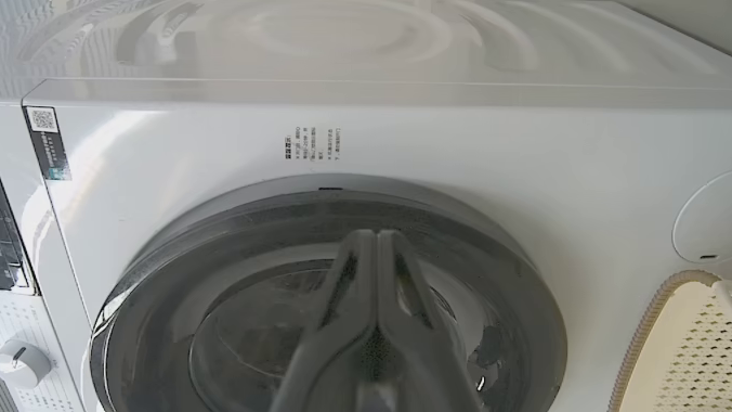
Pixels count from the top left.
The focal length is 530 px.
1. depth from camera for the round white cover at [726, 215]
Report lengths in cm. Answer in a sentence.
It's 46.1 centimeters away.
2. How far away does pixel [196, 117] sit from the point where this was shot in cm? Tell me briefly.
38.3 centimeters or so.
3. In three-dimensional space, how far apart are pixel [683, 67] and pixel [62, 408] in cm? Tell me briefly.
About 68.5 centimeters.
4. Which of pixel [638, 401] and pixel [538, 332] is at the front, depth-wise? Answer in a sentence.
I'd say pixel [538, 332].
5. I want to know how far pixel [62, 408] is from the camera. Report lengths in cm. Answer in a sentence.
Its depth is about 55.5 centimeters.
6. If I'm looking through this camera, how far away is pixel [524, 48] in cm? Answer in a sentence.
It's about 48.6 centimeters away.
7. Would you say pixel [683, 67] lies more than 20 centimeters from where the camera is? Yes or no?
yes
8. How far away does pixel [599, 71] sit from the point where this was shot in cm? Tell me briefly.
Roughly 44.8 centimeters.
